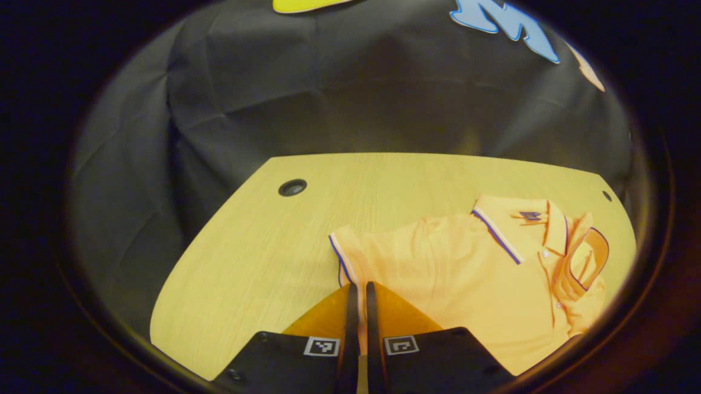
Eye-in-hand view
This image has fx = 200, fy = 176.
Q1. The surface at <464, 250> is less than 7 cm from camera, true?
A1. no

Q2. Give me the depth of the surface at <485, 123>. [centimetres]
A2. ~32.2 cm

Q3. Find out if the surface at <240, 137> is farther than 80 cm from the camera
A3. no

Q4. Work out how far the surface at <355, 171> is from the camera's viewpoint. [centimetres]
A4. ~36.1 cm

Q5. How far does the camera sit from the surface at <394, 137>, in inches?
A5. ~15.9 in

